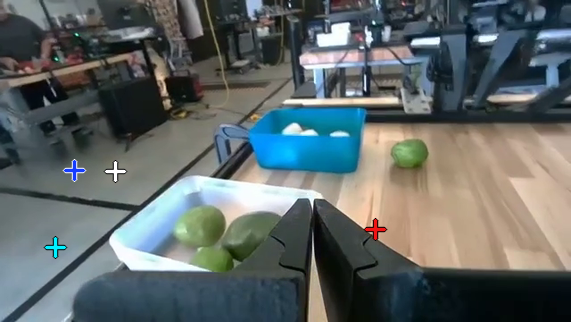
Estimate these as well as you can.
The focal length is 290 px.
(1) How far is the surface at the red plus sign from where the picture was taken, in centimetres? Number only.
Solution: 33.8
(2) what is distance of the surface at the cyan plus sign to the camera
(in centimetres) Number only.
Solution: 175.0
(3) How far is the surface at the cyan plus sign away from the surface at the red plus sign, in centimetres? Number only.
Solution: 212.5
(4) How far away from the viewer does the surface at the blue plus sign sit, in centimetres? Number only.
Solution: 275.8
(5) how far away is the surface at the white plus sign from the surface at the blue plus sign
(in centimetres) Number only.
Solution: 48.8
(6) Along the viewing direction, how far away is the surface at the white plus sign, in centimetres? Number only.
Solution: 263.7
